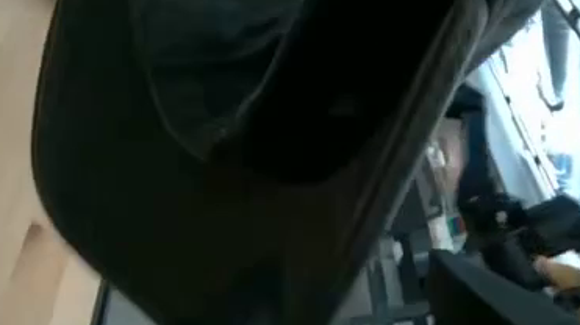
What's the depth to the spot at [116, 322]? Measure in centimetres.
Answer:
I'd say 48.8 cm.
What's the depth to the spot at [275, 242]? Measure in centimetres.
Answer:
I'd say 10.6 cm.
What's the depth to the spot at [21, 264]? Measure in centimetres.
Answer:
I'd say 40.5 cm.
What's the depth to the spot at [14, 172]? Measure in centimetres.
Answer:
I'd say 42.7 cm.
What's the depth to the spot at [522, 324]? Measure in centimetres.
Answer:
I'd say 6.9 cm.
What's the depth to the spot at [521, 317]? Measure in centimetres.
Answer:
I'd say 7.0 cm.
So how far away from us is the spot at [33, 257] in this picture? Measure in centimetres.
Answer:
Maybe 41.9 cm.
